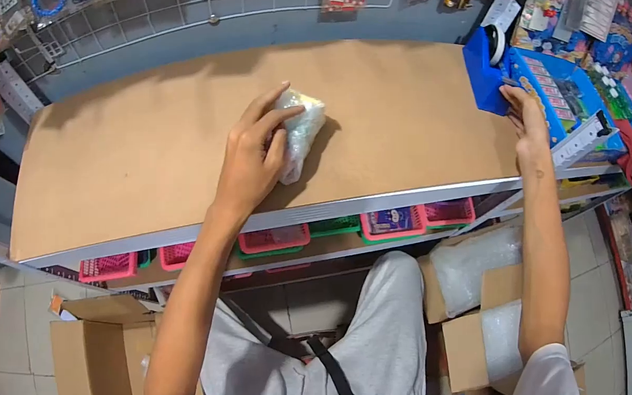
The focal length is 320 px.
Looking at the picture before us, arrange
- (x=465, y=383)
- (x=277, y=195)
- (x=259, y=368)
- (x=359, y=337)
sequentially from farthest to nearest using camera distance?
(x=465, y=383), (x=359, y=337), (x=259, y=368), (x=277, y=195)

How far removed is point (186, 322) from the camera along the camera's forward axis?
0.300 meters

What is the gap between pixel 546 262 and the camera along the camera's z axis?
0.316 metres

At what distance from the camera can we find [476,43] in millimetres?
492

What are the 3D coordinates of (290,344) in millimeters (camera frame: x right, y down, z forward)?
(-82, 476, 970)

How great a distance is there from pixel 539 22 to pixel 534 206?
38.0 cm

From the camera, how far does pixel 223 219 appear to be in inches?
13.40

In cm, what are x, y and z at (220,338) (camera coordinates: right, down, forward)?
(-17.8, 25.6, 53.6)

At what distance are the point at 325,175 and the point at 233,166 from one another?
0.418 feet

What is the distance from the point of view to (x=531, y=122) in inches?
14.59

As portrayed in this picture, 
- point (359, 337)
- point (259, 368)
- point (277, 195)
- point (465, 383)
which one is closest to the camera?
point (277, 195)

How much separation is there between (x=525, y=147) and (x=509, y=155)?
7.7 centimetres

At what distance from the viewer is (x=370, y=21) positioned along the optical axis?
52.2 centimetres

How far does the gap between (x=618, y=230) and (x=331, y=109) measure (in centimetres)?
166.6

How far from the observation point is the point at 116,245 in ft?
1.200

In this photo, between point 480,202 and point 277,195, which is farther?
point 480,202

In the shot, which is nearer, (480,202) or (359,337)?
(359,337)

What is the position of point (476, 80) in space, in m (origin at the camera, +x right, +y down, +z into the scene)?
(0.279, -0.212, 0.492)

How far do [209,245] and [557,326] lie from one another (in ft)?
1.371

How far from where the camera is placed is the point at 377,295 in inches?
24.82

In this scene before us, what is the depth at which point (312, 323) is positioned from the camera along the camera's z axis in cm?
103.1

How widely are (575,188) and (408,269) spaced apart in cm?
58.1
